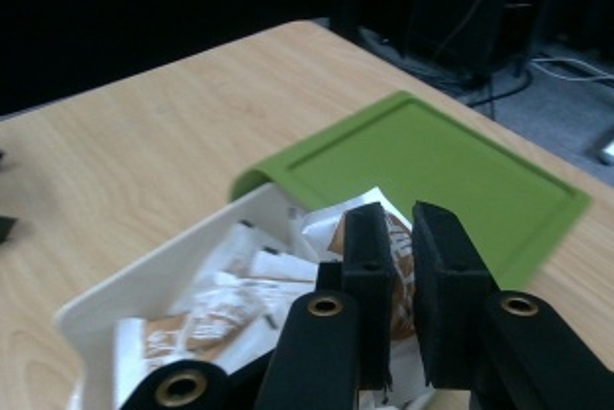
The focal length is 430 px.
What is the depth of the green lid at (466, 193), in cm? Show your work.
Physical size ≈ 14.7 cm
Endpoints: (304, 140), (567, 227)
Size in pixels = √((567 − 304)² + (227 − 140)²) = 277 px
Depth = focal length × physical size ÷ size in pixels = 430 × 14.7 ÷ 277 = 22.8 cm
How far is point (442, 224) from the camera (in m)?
0.10
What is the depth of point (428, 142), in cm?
25.4
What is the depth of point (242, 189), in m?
0.23
